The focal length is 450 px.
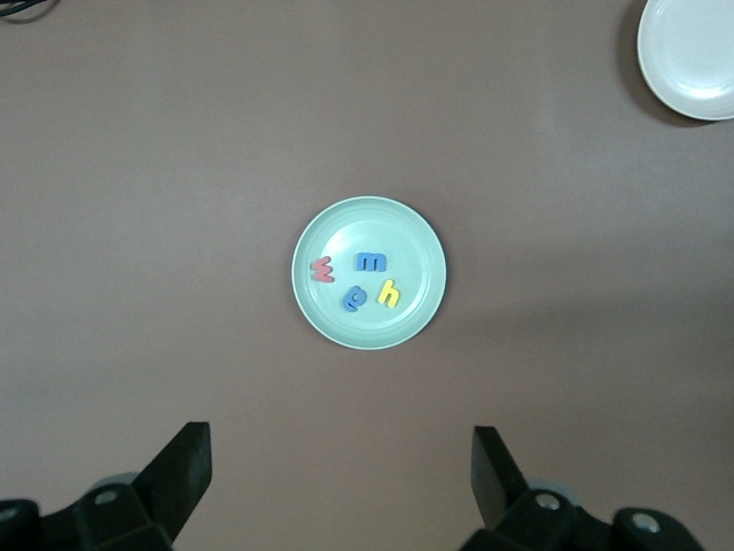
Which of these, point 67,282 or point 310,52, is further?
point 67,282

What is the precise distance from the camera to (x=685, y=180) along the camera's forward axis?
1.887 ft

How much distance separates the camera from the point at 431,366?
24.14 inches

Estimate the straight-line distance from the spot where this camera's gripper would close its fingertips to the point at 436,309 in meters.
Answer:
0.424

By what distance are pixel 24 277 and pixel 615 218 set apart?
81.5 centimetres

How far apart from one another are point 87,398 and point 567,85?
787mm

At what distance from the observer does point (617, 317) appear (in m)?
0.597

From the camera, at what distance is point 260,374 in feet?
2.044

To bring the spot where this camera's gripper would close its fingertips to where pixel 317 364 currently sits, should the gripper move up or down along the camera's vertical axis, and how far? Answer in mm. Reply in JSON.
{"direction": "down", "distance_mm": 54}

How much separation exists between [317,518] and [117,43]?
0.712 metres

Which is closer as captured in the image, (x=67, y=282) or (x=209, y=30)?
(x=209, y=30)

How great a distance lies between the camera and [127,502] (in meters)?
0.107

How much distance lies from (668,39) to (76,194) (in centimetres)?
79.9

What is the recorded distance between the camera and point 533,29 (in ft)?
1.847

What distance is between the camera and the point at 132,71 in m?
0.587

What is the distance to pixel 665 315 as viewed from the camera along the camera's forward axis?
1.951 ft

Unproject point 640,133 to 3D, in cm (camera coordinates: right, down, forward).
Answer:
(35.0, -19.0, 57.1)

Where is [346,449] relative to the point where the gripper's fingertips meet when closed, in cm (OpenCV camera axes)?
(-2.3, 17.8, 46.6)

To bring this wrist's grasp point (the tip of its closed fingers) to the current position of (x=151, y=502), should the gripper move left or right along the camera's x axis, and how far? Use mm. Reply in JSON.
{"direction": "left", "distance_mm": 47}

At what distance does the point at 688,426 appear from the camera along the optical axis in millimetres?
610

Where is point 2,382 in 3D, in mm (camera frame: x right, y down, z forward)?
(-532, 148, 638)

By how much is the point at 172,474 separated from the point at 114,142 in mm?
606

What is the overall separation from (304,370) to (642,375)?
0.466 m

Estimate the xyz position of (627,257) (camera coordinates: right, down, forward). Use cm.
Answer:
(34.3, -3.0, 58.8)

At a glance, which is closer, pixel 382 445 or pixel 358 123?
pixel 358 123
